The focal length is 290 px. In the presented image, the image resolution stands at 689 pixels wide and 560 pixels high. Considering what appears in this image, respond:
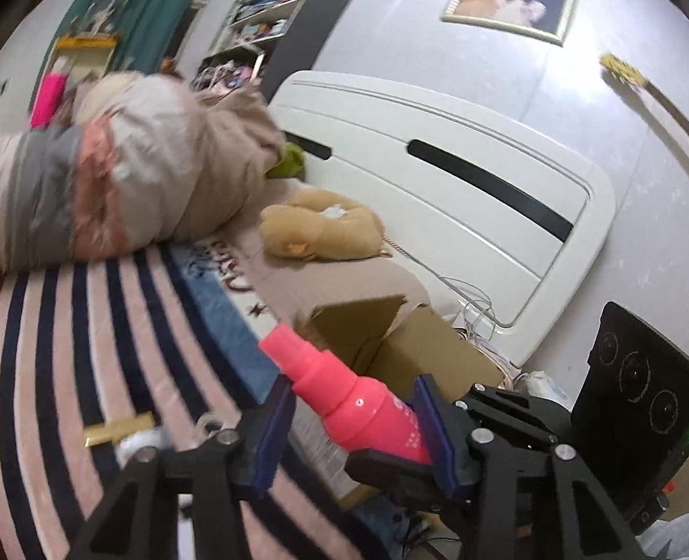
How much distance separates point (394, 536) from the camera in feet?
0.770

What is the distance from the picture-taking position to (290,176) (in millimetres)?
918

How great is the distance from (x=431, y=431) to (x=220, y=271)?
0.573 meters

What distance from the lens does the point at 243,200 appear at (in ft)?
2.057

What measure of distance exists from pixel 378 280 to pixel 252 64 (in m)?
1.833

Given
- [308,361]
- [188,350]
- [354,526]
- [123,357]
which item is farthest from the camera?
[188,350]

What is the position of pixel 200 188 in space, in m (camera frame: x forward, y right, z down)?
(0.517, -0.289, -0.189)

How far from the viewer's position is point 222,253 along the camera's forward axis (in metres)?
0.638

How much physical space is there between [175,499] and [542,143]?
2.894ft

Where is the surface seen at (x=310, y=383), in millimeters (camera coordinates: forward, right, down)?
(102, -13, 38)

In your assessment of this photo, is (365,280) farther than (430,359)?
Yes

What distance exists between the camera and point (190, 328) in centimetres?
40.8

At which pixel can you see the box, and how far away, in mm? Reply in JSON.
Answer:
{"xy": [423, 349], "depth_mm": 349}

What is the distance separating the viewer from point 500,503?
0.046m

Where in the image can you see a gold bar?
[118,432]

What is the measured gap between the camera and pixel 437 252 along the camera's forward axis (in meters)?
0.763

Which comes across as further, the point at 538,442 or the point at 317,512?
the point at 317,512

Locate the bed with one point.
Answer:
[94,325]

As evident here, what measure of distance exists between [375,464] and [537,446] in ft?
0.315

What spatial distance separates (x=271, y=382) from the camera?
0.383 m
